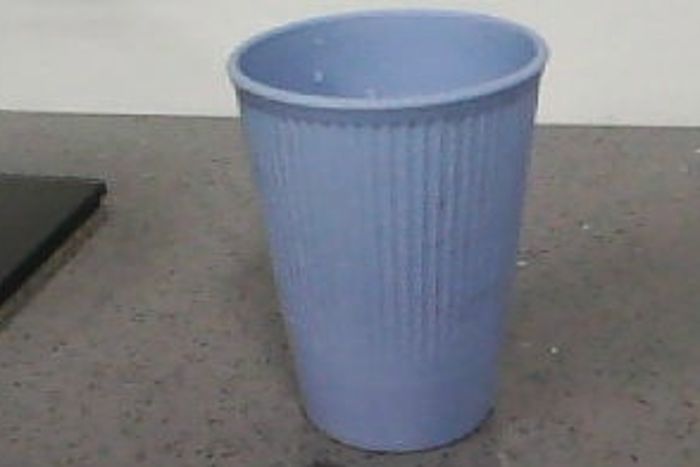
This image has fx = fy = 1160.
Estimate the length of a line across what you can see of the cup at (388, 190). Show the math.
True size: about 12.2 cm
Edge pixels: (388, 10), (388, 449)
Size in the image = 449 - 10 = 439 px
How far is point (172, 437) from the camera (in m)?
0.333
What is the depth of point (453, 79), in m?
0.326
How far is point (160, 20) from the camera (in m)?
0.567
